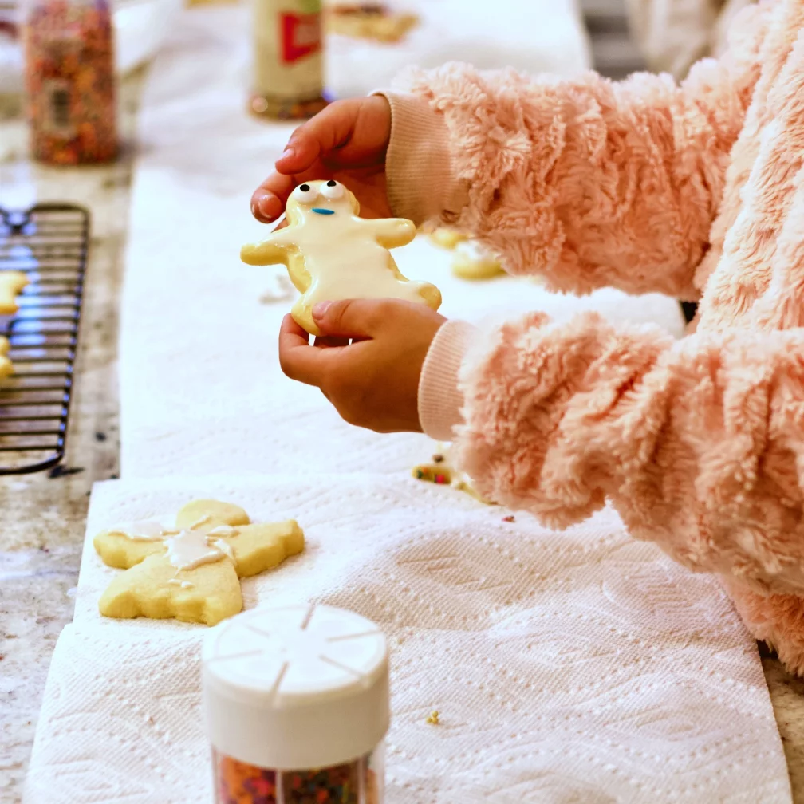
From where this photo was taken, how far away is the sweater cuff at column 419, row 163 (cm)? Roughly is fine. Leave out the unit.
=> 78
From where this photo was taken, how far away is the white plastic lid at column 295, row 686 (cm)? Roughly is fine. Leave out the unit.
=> 55
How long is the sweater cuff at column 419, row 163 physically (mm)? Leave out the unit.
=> 56
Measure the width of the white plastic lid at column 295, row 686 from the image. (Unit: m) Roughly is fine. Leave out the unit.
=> 0.06
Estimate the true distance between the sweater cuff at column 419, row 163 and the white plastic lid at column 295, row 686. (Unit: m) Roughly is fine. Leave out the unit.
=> 0.30
